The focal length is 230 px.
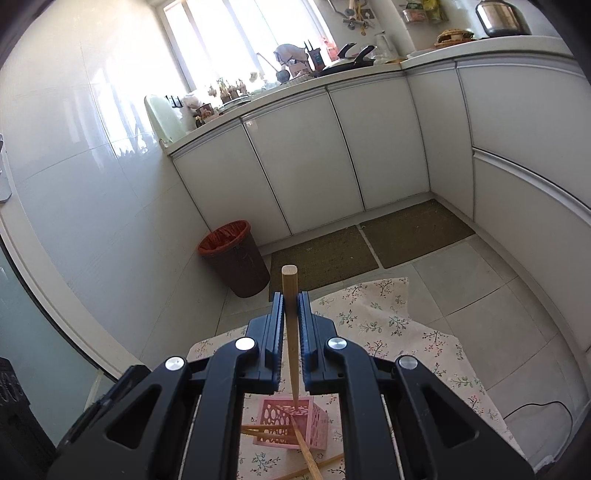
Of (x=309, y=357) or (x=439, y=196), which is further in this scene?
(x=439, y=196)

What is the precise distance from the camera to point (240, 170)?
99.7 centimetres

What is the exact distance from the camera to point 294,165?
3.244 feet

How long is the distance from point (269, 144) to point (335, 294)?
0.73 metres

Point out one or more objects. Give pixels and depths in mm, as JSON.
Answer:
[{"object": "single wooden chopstick", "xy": [290, 295], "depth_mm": 111}, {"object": "table", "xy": [399, 325], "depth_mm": 373}, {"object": "brown bin", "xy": [236, 259], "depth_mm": 923}, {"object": "pink perforated holder", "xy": [318, 421], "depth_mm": 238}]

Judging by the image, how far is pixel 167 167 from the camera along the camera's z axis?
35.76 inches

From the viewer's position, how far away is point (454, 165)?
0.73 m

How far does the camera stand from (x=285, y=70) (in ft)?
3.91

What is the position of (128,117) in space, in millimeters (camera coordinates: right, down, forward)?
(-684, -532, 659)

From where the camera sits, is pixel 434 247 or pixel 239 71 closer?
pixel 434 247

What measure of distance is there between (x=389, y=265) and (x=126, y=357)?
93.0cm

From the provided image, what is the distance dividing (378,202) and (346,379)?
114.9 centimetres

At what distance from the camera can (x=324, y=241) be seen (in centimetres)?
117.8

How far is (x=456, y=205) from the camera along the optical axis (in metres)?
0.83

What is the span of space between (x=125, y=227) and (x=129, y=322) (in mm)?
302

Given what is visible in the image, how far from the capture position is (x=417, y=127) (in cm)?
86.9

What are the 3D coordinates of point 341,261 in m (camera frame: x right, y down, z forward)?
(0.222, 0.077, 1.004)
